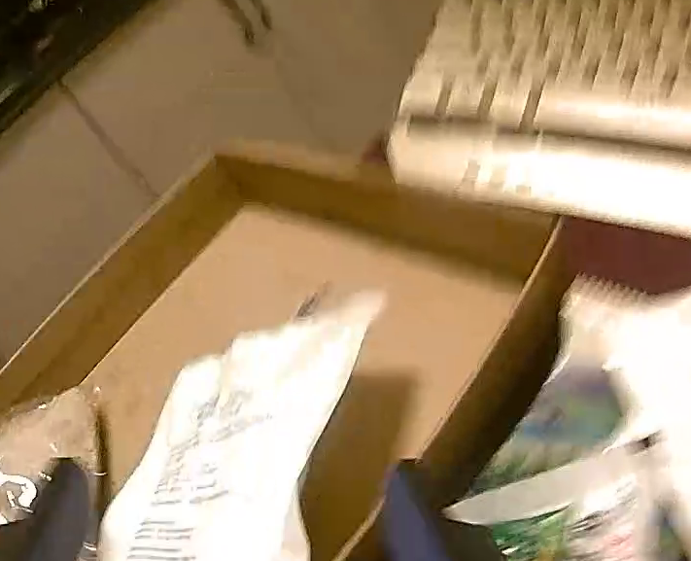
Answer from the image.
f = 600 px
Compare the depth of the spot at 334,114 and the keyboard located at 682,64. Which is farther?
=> That's the spot at 334,114.
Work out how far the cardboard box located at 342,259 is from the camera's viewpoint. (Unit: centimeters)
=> 27.6 cm from the camera.
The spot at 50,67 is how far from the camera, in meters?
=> It's 0.812 m away.
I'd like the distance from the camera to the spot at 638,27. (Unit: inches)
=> It's 9.5 in away.
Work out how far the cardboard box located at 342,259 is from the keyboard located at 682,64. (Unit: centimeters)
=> About 18.3 cm.
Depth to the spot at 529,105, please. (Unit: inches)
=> It's 10.1 in away.
